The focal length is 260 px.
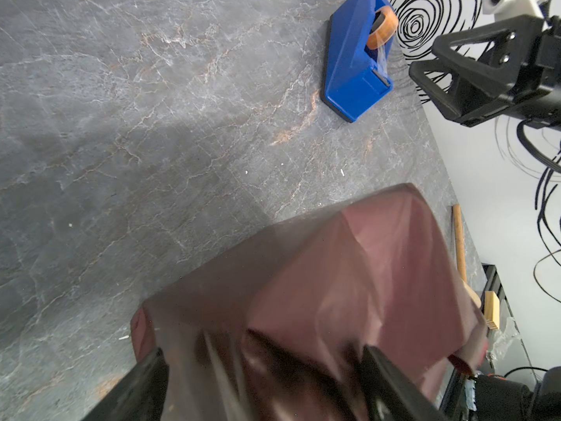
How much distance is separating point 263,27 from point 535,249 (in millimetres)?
649

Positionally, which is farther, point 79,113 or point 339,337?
point 79,113

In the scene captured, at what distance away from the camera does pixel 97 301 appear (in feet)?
0.499

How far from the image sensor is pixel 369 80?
0.307m

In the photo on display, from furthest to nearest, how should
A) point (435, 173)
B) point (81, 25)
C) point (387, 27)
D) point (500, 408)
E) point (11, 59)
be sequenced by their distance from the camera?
point (435, 173) → point (500, 408) → point (387, 27) → point (81, 25) → point (11, 59)

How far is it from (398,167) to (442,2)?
1.181ft

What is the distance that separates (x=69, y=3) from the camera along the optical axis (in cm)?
17.3

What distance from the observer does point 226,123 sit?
0.780ft

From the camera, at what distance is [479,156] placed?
57.1cm

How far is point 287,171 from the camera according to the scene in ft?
0.903

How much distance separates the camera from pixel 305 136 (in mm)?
305

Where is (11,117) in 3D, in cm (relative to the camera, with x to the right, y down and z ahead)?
(-15.7, -5.1, 14.2)

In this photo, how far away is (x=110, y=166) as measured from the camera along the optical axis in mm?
170

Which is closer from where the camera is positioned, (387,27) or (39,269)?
(39,269)

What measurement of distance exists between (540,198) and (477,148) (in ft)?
0.447

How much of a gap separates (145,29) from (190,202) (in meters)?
0.137

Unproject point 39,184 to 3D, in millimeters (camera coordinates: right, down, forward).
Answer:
(-142, -14, 145)

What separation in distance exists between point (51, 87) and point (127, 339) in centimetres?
15.7

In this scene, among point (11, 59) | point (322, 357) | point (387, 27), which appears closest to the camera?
point (322, 357)

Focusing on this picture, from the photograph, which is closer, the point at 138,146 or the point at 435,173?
the point at 138,146

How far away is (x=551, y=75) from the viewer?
0.819 ft

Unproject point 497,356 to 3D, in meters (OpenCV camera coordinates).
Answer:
(0.395, 0.248, 0.507)
